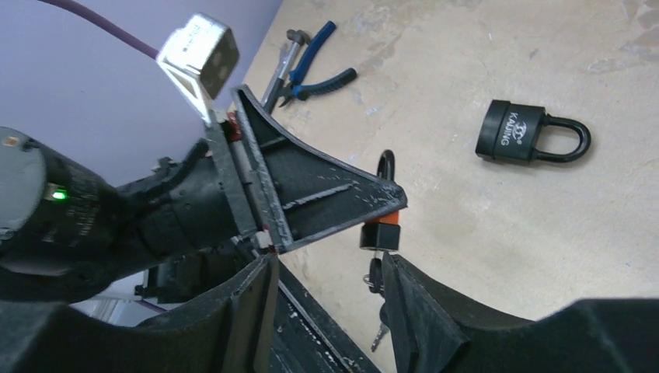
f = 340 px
Pixel [308, 199] is at a depth of 19.6 cm.
Pixel [338, 119] is at a depth of 48.1 cm.
Pixel [407, 104] is at a depth of 41.7 cm.
Pixel [54, 91] is at a depth of 50.7 cm.
Pixel [514, 151] is at a depth of 30.9 cm.
